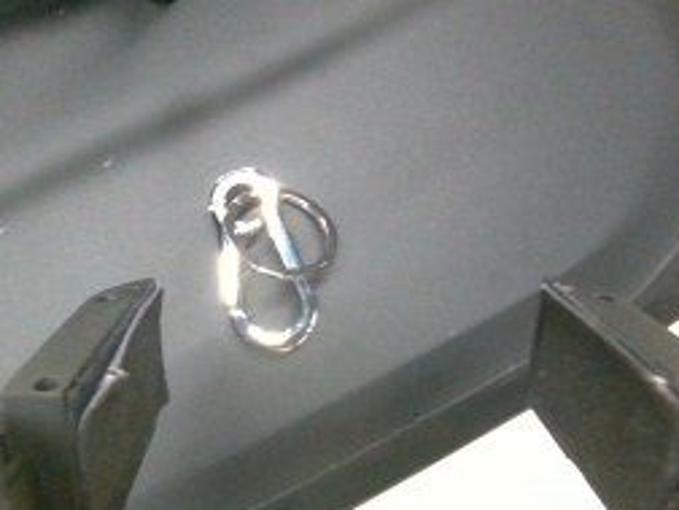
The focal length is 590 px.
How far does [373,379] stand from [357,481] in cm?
2.7

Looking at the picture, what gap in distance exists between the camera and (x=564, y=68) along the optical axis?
0.610 feet

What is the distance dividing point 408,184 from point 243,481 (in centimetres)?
9.3

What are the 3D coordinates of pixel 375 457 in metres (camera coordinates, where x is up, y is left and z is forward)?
(-0.054, -0.010, 0.156)

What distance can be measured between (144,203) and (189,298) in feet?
0.094

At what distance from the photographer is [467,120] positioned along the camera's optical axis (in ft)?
0.582

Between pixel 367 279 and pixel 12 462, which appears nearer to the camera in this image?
pixel 12 462

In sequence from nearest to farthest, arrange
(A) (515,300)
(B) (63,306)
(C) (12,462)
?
1. (C) (12,462)
2. (B) (63,306)
3. (A) (515,300)

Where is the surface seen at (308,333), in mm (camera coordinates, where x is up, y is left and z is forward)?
(-21, 9, 158)

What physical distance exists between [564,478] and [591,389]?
0.092 meters

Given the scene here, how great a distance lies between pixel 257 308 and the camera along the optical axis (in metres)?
0.157

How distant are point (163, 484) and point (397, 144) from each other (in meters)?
0.113

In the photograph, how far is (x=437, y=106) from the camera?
0.578 ft

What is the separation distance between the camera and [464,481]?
0.160 m

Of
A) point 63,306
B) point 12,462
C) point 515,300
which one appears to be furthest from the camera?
point 515,300

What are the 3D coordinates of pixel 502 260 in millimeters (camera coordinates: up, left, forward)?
(-2, -46, 172)

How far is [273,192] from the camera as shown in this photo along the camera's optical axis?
0.534 ft

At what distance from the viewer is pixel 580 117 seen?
18.4 centimetres

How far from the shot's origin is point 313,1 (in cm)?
17.4

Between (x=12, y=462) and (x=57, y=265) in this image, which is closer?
(x=12, y=462)

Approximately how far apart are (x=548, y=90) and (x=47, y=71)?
5.72 inches

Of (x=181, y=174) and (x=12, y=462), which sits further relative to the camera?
(x=181, y=174)

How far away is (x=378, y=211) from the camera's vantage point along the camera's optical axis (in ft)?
0.551
